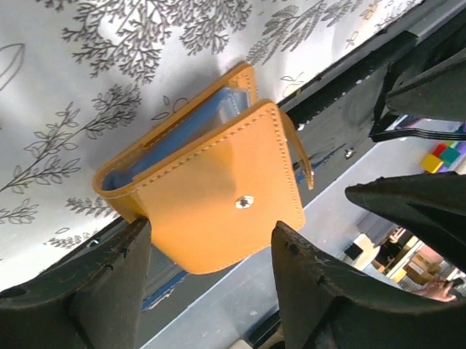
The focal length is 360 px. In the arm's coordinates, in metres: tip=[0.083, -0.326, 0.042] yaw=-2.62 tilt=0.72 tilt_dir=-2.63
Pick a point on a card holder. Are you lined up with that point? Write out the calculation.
Card holder: at (217, 187)
Going straight down, the gripper lands at: (191, 209)
Error right in the picture ~ 0.011 m
Error up in the picture ~ 0.010 m
Picture right, in the arm's axes = (cos(yaw), sin(yaw)) = (cos(-2.62), sin(-2.62)) = (-0.867, -0.498)
Picture up, in the arm's axes = (-sin(yaw), cos(yaw)) = (0.498, -0.867)
Move = error right * picture right + error up * picture up = 0.011 * (-0.867, -0.498) + 0.010 * (0.498, -0.867) = (-0.005, -0.014) m
New position = tip + move = (0.083, -0.326) + (-0.005, -0.014) = (0.078, -0.340) m
Distance to move = sqrt((-0.005)**2 + (-0.014)**2) = 0.015 m
Lined up (within 0.02 m)? 0.015 < 0.02, so yes
